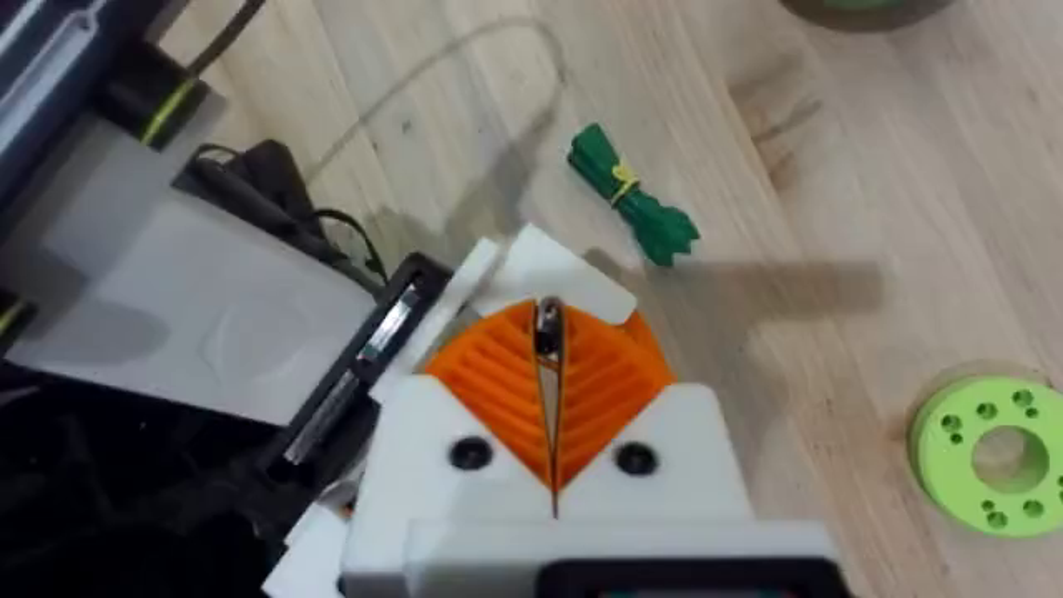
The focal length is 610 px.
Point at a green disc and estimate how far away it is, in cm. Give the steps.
Position in the image: (1009, 507)
Edge pixels: (985, 377), (985, 532)
Apparent size = 532 - 377 = 155 px
Actual size ≈ 8.6 cm
Depth = focal length × actual size / apparent size = 610 × 8.6 / 155 = 33.8 cm
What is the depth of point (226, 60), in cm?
44.6
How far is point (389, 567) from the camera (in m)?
0.11
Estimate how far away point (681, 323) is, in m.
0.39
